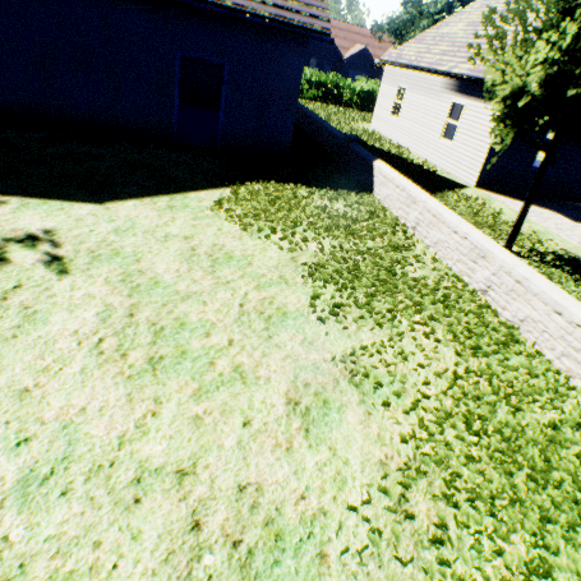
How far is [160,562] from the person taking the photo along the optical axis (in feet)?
8.78

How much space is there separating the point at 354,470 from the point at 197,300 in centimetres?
270

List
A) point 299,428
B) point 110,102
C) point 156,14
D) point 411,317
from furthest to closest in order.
point 110,102, point 156,14, point 411,317, point 299,428

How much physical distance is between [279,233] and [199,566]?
5313 mm

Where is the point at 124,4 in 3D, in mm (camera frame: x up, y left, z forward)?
(6587, 3774, 9377)

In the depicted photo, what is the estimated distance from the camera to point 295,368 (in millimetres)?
4322

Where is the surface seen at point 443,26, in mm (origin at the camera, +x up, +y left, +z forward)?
(13567, -7865, 19430)

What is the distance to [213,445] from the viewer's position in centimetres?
342

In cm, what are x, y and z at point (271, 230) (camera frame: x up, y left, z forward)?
(106, 31, 713)

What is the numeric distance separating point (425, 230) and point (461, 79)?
9.40 m

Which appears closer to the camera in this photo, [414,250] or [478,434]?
[478,434]

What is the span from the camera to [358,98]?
96.4 ft

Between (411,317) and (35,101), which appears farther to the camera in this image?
(35,101)

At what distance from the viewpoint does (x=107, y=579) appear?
2572 mm

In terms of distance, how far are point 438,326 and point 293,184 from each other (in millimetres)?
5587

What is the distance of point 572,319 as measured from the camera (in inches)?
190

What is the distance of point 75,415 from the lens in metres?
3.47

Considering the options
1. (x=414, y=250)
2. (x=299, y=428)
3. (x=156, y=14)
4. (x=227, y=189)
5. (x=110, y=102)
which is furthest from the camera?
(x=110, y=102)

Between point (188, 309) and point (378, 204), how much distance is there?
20.5 feet

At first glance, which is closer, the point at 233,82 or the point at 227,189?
the point at 227,189

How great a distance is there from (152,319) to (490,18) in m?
7.71

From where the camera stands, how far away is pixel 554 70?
6264 mm

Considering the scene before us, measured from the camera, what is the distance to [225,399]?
3835 mm
